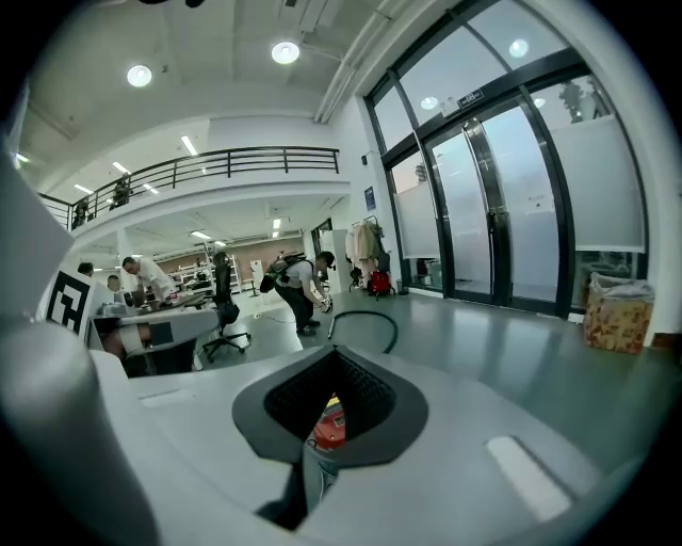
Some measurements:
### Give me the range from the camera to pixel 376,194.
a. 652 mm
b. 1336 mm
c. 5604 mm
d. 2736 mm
d

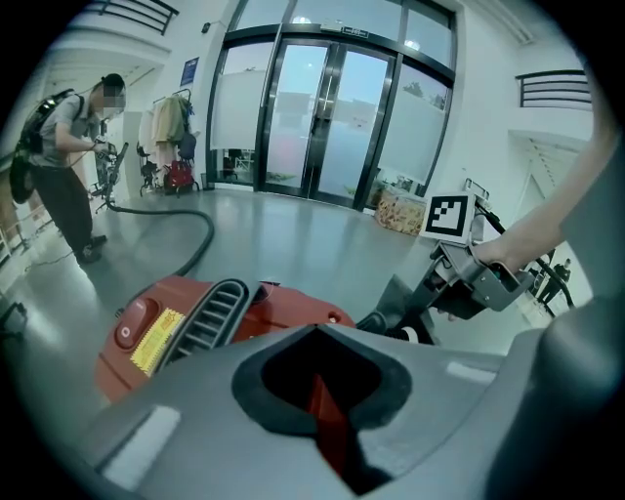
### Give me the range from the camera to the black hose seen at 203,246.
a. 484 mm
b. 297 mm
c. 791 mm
c

